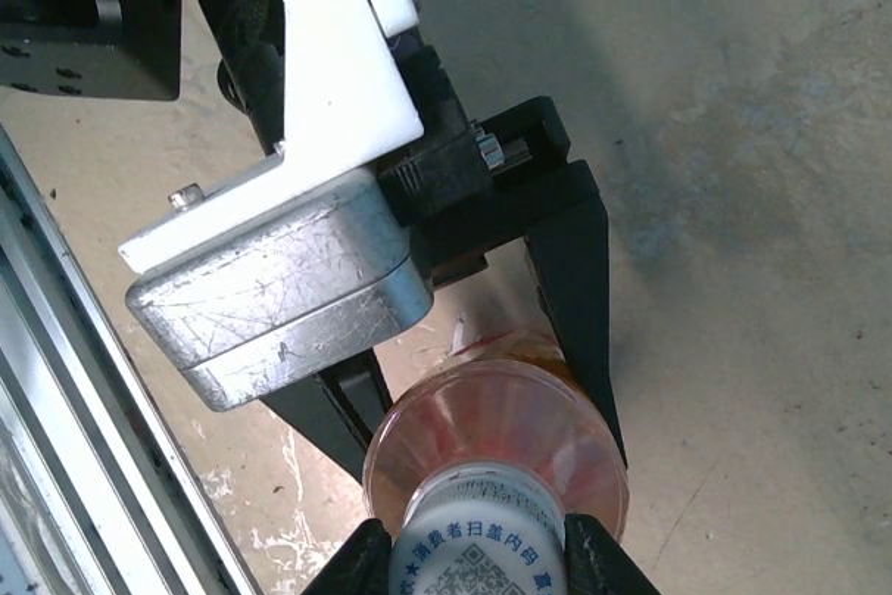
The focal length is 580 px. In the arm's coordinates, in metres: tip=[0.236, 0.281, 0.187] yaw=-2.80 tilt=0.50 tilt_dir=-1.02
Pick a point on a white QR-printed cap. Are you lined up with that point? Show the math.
White QR-printed cap: at (479, 567)
Spot straight below the gripper: (480, 546)
Offset right in the image ~ 0.001 m
Offset up in the image ~ -0.001 m
Image right, in the arm's axes = (cos(yaw), sin(yaw)) = (cos(-2.80), sin(-2.80)) = (-0.942, -0.335)
Image up, in the arm's axes = (-sin(yaw), cos(yaw)) = (0.335, -0.942)
Move = offset right * image right + offset up * image up = 0.001 * (-0.942, -0.335) + (-0.001) * (0.335, -0.942) = (-0.001, 0.001) m
Target = tip + move = (0.236, 0.281) + (-0.001, 0.001) = (0.235, 0.282) m
Distance to move = sqrt((-0.001)**2 + 0.001**2) = 0.001 m
Lined up (within 0.02 m)? 0.001 < 0.02, so yes
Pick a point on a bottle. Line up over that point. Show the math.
Bottle: at (508, 445)
Spot straight below the gripper: (480, 546)
Offset right in the image ~ 0.002 m
Offset up in the image ~ 0.012 m
Image right, in the arm's axes = (cos(yaw), sin(yaw)) = (cos(-2.80), sin(-2.80)) = (-0.942, -0.335)
Image up, in the arm's axes = (-sin(yaw), cos(yaw)) = (0.335, -0.942)
Move = offset right * image right + offset up * image up = 0.002 * (-0.942, -0.335) + 0.012 * (0.335, -0.942) = (0.002, -0.012) m
Target = tip + move = (0.236, 0.281) + (0.002, -0.012) = (0.238, 0.269) m
Distance to move = sqrt(0.002**2 + (-0.012)**2) = 0.012 m
Lined up before moving (within 0.02 m)? 0.012 < 0.02, so yes
